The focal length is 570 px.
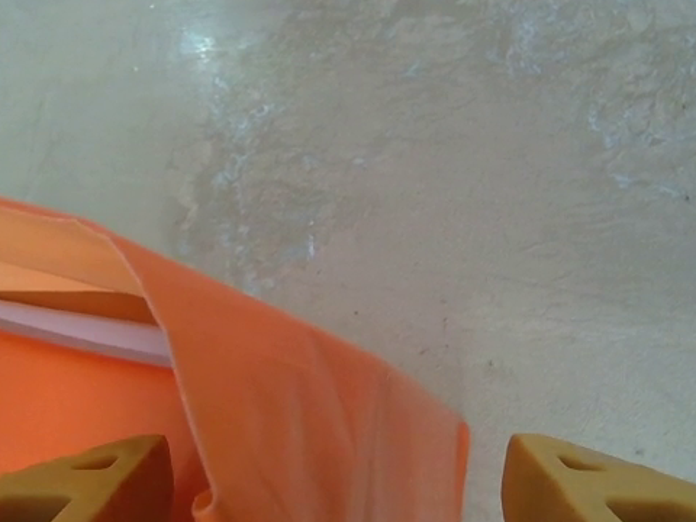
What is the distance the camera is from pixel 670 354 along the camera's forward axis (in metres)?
0.21

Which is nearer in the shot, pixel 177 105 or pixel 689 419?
pixel 689 419

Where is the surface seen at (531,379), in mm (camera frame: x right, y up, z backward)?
(72, -47, -227)

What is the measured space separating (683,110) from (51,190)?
0.33 metres

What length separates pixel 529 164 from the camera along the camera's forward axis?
248 mm

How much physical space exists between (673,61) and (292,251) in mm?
184

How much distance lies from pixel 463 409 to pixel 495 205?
87 millimetres

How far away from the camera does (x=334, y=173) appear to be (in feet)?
0.90

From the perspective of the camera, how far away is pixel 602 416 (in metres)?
0.22

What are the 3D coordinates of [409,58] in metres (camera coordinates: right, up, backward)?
(0.030, 0.099, -0.279)

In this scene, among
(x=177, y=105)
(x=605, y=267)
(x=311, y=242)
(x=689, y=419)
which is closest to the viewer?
(x=689, y=419)

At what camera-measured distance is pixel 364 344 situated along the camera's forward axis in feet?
0.82

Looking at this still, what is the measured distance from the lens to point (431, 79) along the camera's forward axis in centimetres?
27.2

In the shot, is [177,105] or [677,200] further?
[177,105]

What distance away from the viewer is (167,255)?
0.29 metres

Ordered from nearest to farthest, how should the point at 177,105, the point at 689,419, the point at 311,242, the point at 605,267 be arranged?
1. the point at 689,419
2. the point at 605,267
3. the point at 311,242
4. the point at 177,105

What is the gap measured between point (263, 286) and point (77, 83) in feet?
0.62

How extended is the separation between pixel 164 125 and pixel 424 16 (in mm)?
151

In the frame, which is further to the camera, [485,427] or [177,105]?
[177,105]

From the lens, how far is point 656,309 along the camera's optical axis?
220 mm

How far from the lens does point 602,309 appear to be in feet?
0.74

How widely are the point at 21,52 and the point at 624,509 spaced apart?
0.42m

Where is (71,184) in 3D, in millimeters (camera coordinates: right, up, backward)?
(-159, 44, -324)
